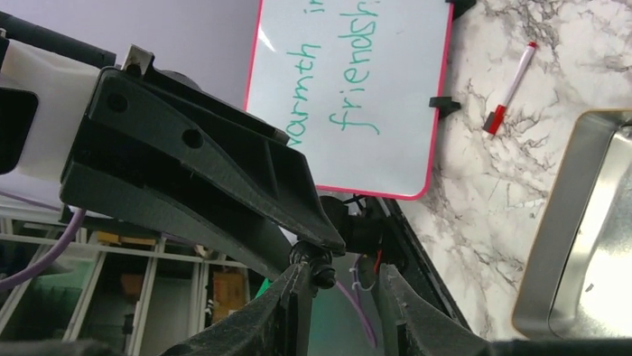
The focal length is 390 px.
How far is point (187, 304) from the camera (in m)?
3.15
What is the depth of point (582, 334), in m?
0.33
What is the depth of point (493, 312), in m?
0.42
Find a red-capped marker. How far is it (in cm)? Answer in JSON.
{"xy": [496, 115], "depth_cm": 45.2}
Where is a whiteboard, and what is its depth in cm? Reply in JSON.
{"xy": [347, 63], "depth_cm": 57.3}
